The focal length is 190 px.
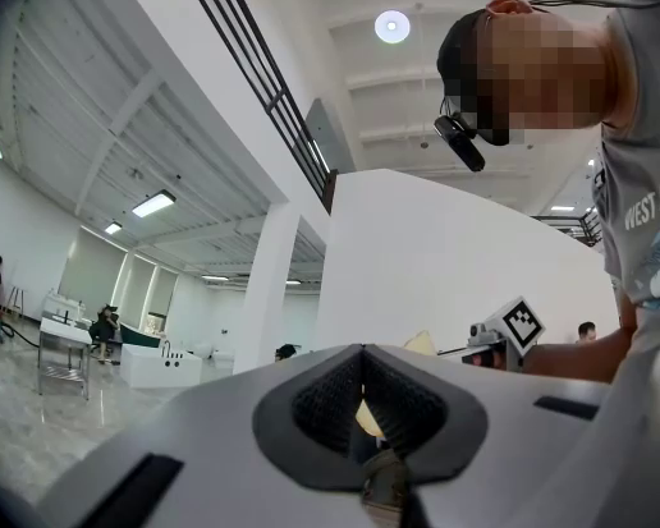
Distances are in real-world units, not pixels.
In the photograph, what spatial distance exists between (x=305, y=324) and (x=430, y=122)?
664.2 centimetres

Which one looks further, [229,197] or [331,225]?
[331,225]

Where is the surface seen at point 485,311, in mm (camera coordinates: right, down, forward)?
(1644, 540, 1661)

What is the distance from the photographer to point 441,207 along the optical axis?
7.345ft

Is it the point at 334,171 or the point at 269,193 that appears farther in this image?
the point at 334,171

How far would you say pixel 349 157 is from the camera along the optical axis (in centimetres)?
411.5

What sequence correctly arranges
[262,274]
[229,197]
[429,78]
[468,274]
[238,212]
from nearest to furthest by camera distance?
[262,274] < [468,274] < [229,197] < [238,212] < [429,78]

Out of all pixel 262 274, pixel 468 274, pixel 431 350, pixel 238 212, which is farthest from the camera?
pixel 238 212

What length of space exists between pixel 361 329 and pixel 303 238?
1.37 meters

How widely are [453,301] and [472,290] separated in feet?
0.84

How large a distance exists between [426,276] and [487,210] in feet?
4.22

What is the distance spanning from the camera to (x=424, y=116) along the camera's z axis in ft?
12.90

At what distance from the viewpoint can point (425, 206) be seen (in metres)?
2.33

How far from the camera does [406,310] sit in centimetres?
199.7

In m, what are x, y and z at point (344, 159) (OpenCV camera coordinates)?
(0.307, -2.495, 4.200)

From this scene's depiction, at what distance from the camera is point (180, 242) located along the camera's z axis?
3.30 m

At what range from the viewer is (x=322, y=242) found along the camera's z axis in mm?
2601

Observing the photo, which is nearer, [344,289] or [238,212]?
[344,289]

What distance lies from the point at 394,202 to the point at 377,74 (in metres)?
3.64

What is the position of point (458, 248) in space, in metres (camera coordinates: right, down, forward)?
(1.523, -0.170, 1.989)

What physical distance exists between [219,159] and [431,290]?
8.633ft

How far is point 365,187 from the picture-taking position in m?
2.81

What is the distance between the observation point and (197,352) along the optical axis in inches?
214.61
